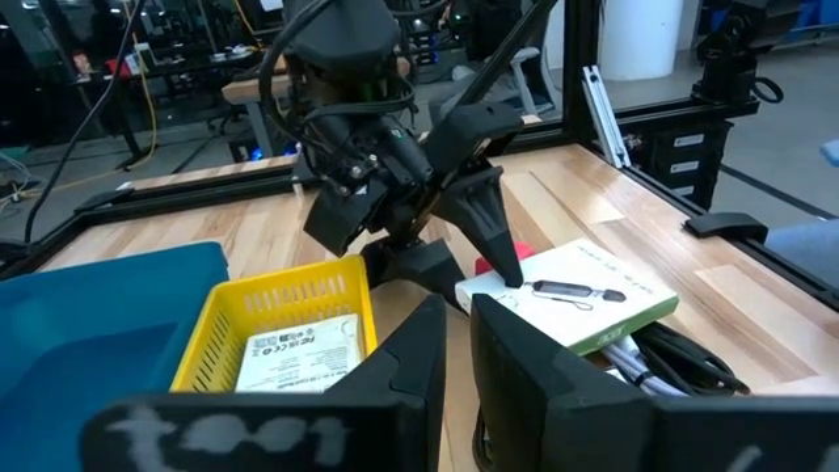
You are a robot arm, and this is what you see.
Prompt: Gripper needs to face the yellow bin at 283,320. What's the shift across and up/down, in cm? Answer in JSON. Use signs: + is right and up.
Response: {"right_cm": -11.5, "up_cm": -11.0}

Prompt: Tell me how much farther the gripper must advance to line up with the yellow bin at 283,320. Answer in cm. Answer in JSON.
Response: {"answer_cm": 18.1}

